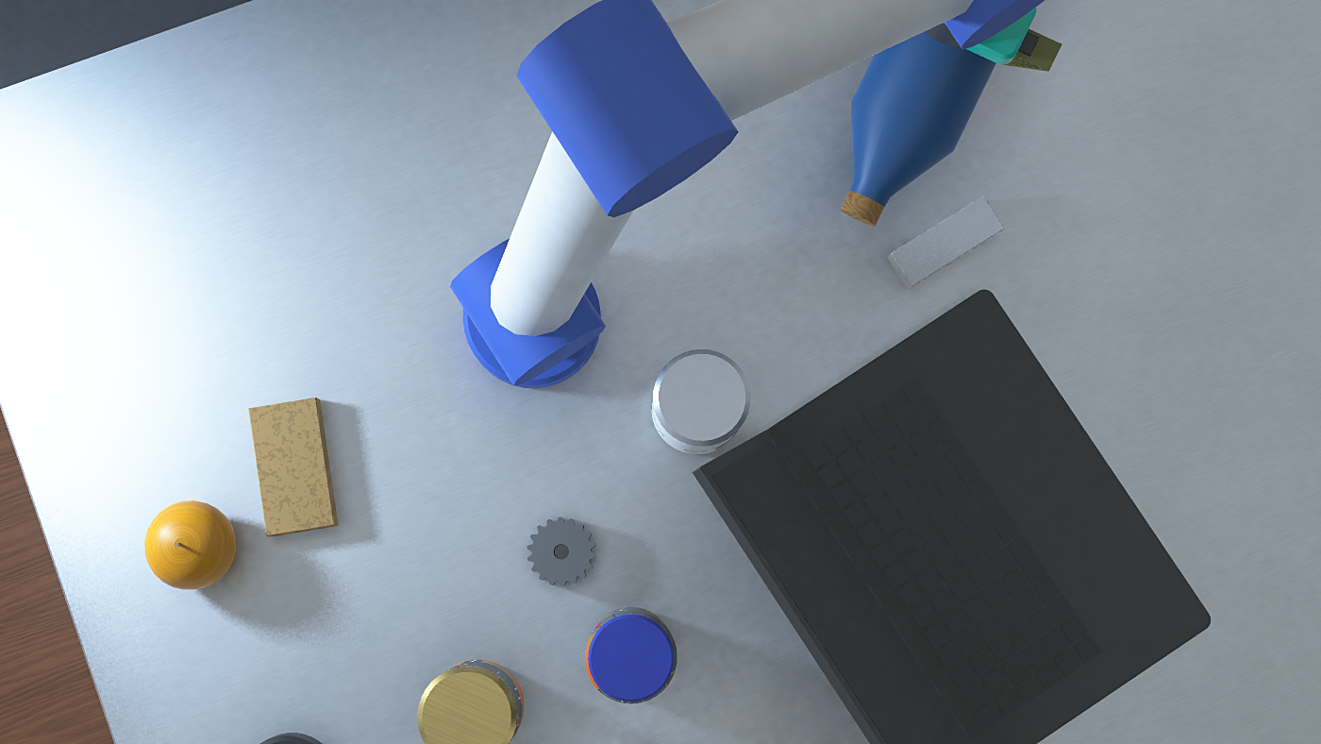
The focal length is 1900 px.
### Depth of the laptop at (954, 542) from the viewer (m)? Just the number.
1.53

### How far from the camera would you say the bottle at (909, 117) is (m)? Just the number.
1.43

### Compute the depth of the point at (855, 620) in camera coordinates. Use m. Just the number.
1.44

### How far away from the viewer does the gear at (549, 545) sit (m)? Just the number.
1.51

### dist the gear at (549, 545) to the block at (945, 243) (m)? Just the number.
0.40

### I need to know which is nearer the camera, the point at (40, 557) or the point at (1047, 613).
point at (1047, 613)

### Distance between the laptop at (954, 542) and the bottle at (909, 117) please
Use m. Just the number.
0.35

